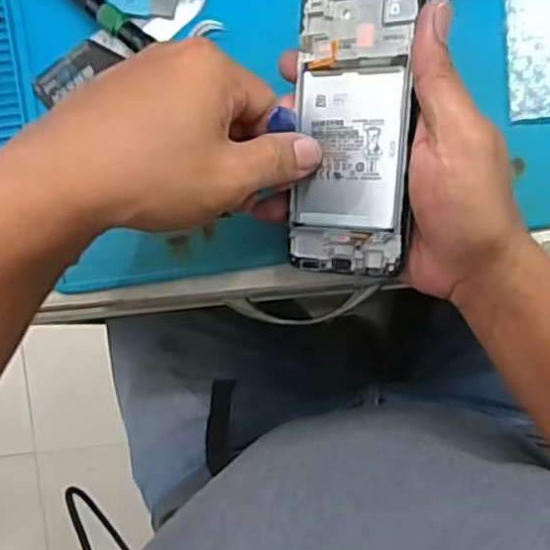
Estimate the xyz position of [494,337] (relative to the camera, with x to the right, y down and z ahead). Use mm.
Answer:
(122, 34, 334)

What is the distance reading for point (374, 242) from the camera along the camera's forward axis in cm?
33.9

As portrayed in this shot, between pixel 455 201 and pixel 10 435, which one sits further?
pixel 10 435

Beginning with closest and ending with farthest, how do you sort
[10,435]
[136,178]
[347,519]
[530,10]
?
[136,178] → [347,519] → [530,10] → [10,435]

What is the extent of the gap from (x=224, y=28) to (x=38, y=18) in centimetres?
11.6

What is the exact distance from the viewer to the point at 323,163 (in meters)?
0.354

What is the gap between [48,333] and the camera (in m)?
1.250

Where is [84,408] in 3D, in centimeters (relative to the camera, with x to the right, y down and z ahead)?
(-36.2, 26.3, 125.7)

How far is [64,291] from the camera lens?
16.82 inches

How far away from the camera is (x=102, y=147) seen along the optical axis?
0.924ft

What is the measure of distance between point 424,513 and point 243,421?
0.268 meters

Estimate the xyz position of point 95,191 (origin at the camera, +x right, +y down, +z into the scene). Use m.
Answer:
(-0.072, -0.033, 0.280)

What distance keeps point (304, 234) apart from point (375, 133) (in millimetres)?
69

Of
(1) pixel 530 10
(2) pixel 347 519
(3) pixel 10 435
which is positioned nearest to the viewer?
(2) pixel 347 519

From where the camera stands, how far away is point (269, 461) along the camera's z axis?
41.3 cm

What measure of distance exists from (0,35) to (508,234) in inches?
13.31

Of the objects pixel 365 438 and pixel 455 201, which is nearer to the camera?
pixel 455 201

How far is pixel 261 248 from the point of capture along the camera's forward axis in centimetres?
40.7

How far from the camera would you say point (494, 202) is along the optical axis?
0.970 feet

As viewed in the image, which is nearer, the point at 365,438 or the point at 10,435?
the point at 365,438

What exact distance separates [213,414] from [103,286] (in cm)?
20.7

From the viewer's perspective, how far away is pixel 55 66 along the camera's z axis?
0.435m

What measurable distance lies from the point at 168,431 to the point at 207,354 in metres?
0.081
